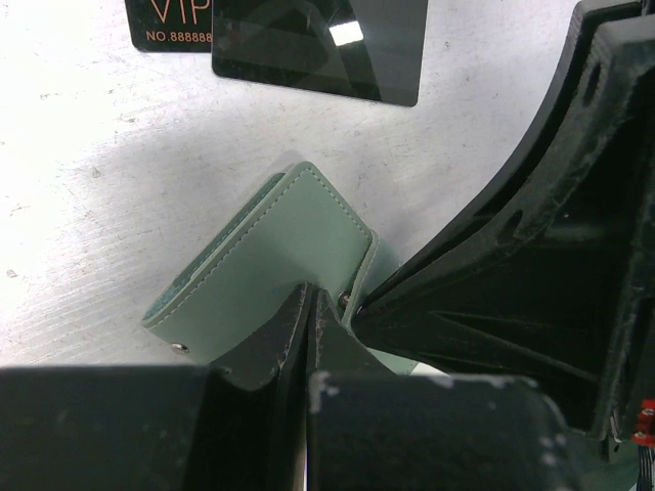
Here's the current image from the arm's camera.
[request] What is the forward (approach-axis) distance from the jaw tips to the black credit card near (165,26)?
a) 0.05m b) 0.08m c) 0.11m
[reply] a) 0.05m
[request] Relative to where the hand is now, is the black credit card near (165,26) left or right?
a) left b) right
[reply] a) left
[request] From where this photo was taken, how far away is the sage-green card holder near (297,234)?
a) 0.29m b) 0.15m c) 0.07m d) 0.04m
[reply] b) 0.15m
